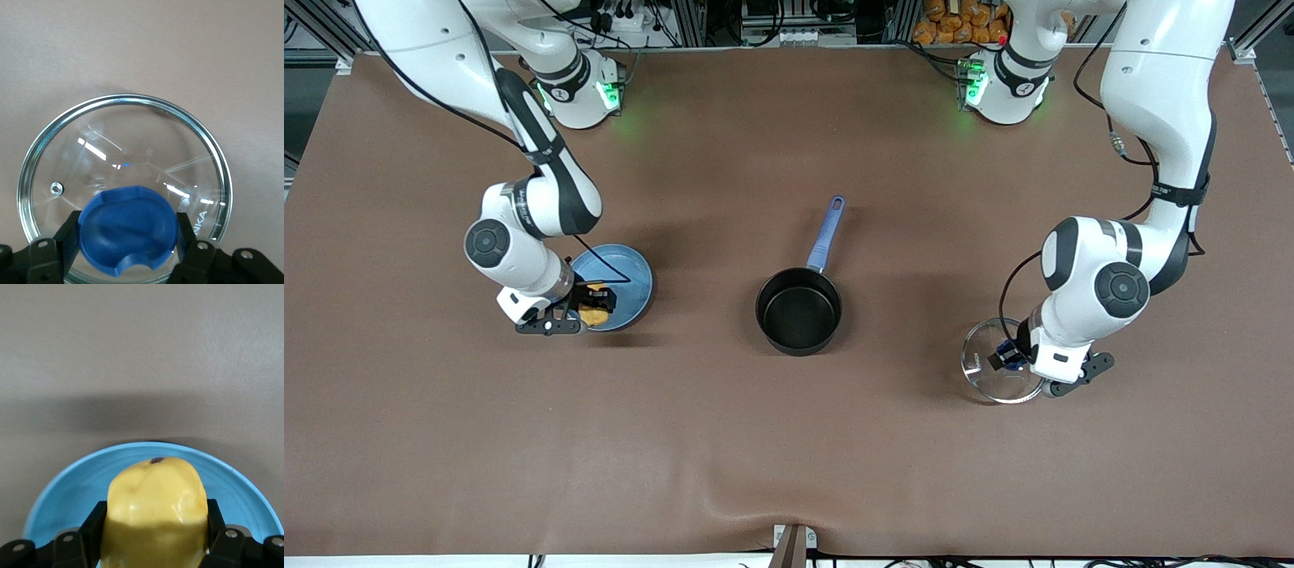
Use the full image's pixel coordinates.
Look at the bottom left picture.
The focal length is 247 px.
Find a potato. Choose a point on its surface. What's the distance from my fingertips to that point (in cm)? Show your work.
Where the fingertips would meet: at (157, 511), depth ≈ 16.4 cm
Potato: at (154, 513), depth ≈ 12.6 cm
Forward = object depth - fingertip depth = 12.6 - 16.4 = -3.8 cm
Right of the fingertips ≈ 0.1 cm
Down from the fingertips ≈ -1.3 cm
Total distance = sqrt(forward^2 + right^2 + down^2) = sqrt((-3.8)^2 + 0.1^2 + (-1.3)^2) = 4.0 cm
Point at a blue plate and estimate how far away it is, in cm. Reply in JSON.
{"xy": [242, 488], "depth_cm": 17.4}
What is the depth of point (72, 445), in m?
0.196
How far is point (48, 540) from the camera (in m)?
0.193
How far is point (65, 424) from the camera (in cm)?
19.4
